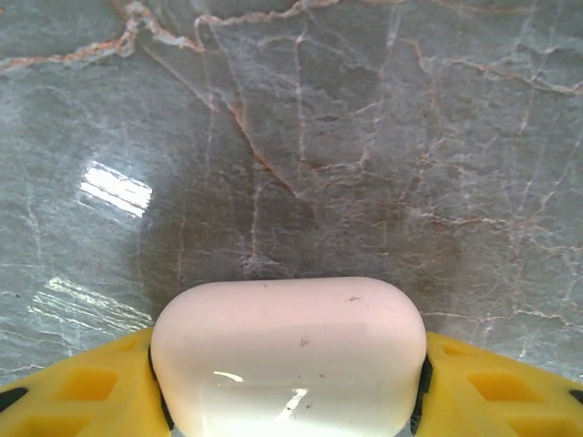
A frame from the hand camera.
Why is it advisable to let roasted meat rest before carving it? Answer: Resting helps the meat retain its juices when it is cut.
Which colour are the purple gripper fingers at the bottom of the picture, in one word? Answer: Yellow
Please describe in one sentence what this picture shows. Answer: A glossy, pale object with rounded ends sits between two gripper fingers, in front of a grey, veined, stone-like surface.
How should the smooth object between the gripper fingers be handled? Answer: It should be held gently but securely, as its glossy surface may be slippery.
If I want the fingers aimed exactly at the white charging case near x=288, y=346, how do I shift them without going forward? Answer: Shift 0.002 metres left and 0.019 metres up.
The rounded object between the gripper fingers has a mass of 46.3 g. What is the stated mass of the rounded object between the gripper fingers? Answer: 46.3 g
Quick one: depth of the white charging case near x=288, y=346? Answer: I'd estimate 0.069 metres.
